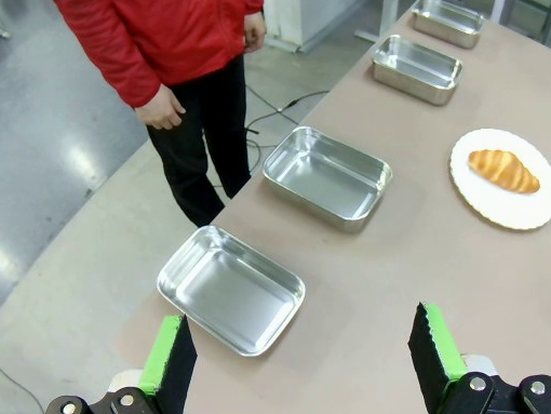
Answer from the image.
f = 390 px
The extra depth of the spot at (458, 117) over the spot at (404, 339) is 22.0 centimetres.
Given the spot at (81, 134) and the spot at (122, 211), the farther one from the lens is the spot at (81, 134).
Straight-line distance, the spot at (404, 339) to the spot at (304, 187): 28.8 centimetres.
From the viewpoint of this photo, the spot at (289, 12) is 215.3 centimetres away.
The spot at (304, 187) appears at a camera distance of 64.0 centimetres.
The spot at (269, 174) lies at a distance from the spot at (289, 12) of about 189.7 centimetres.
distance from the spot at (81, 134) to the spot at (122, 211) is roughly 70.0 centimetres
